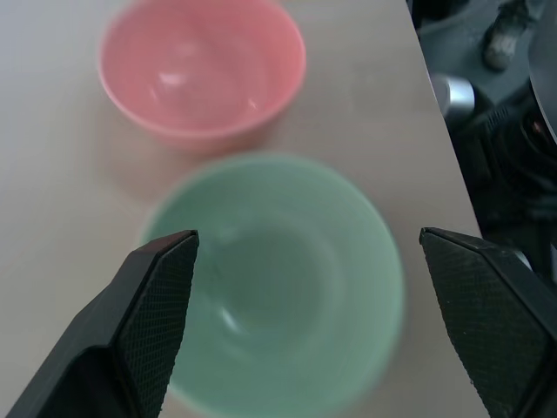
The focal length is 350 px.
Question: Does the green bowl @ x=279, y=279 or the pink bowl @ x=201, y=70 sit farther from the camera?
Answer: the pink bowl

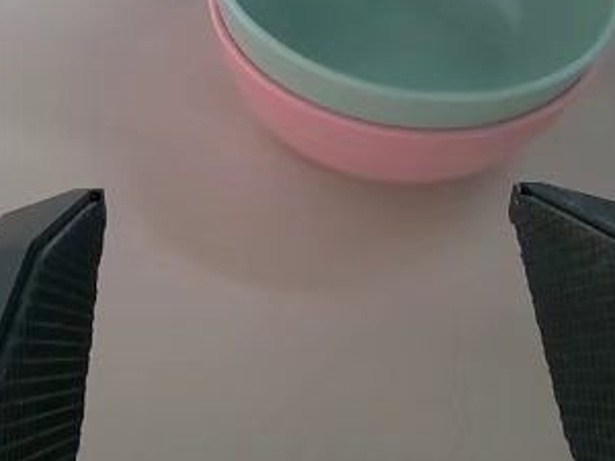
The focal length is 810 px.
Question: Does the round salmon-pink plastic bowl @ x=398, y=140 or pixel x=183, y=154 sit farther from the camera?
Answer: pixel x=183, y=154

